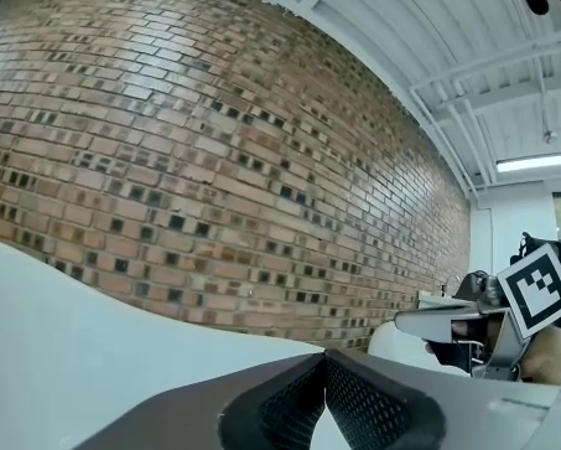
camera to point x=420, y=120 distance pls About 151.5 cm.
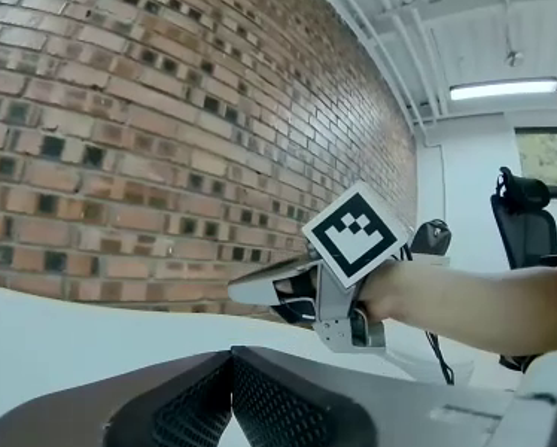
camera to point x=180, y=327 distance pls About 47.4 cm.
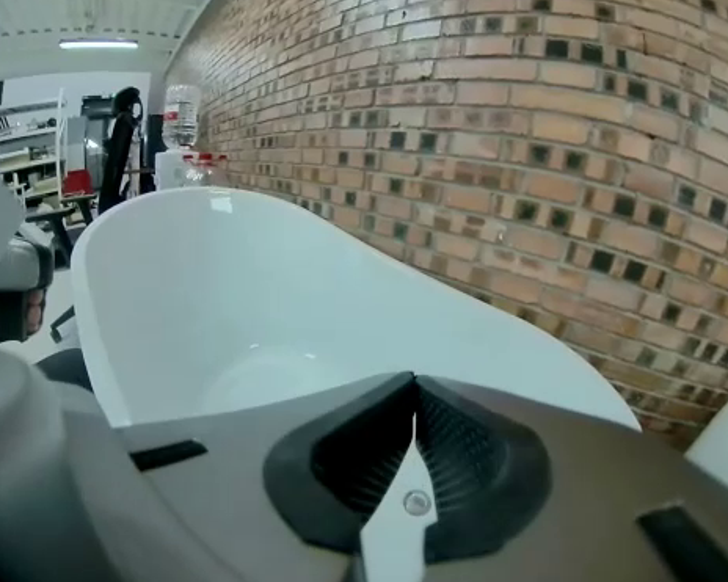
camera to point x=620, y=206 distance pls About 26.4 cm.
